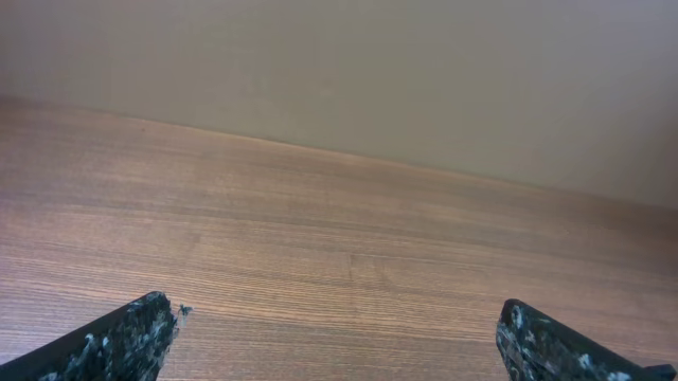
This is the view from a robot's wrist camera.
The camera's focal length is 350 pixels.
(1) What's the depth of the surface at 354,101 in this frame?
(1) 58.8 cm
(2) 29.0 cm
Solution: (1)
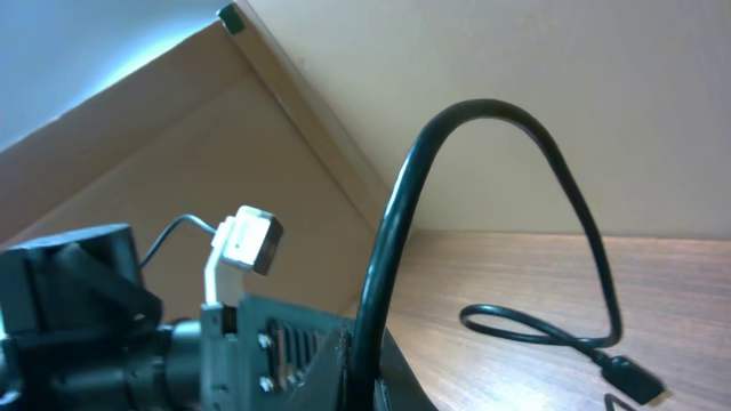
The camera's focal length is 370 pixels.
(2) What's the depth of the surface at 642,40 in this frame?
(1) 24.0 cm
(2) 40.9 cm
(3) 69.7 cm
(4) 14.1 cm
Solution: (2)
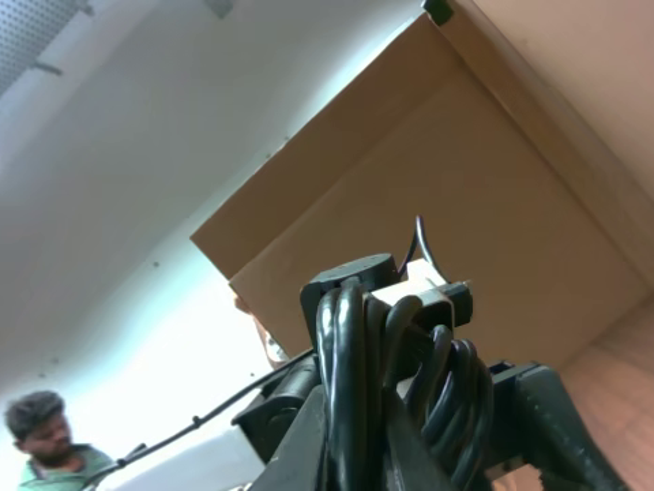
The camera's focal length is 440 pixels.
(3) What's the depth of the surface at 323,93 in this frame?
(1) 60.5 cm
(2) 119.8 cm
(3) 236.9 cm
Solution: (3)
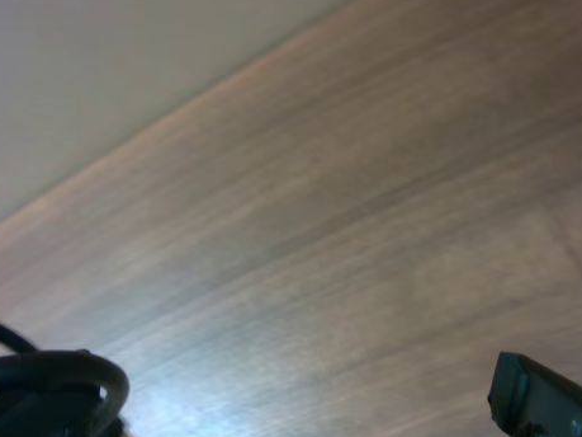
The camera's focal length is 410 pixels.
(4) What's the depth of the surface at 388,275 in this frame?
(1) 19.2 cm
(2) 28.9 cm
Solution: (2)
